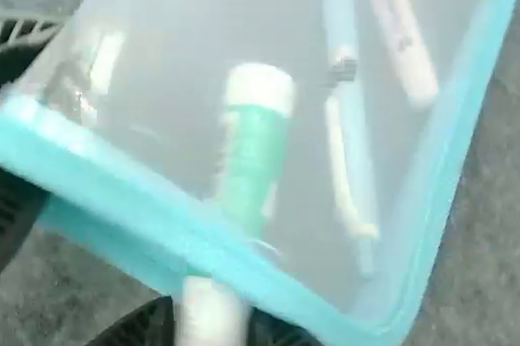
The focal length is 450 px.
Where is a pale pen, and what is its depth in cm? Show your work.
Location: (404, 42)
Endpoints: (388, 55), (424, 43)
Apparent size = √((424 - 388)² + (55 - 43)²) = 38 px
True size ≈ 1.8 cm
Depth = focal length × true size / apparent size = 450 × 1.8 / 38 = 21.3 cm
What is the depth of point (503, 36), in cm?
21.9
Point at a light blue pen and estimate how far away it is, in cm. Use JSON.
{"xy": [345, 139], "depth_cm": 19.6}
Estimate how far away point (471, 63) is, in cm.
21.9
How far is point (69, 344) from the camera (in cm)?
23.1
